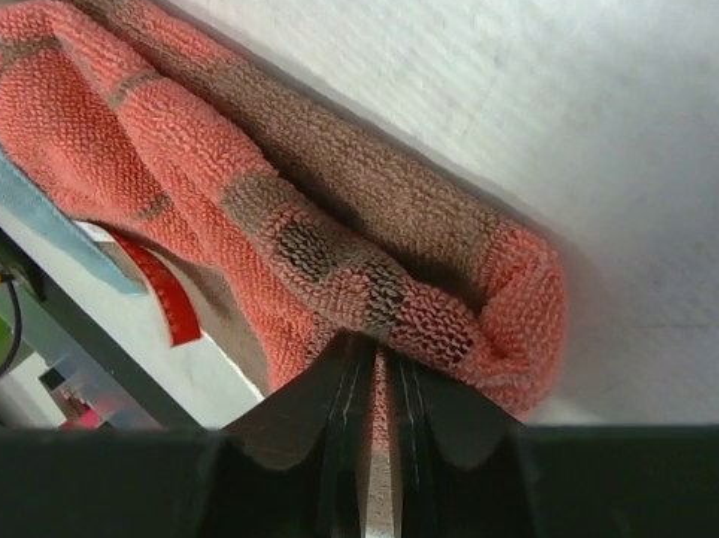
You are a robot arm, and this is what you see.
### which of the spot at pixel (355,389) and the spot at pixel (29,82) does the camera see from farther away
spot at pixel (29,82)

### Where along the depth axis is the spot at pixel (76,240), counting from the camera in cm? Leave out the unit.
22.2

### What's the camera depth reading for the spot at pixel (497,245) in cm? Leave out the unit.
10.6

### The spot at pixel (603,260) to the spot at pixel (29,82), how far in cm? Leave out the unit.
14.9

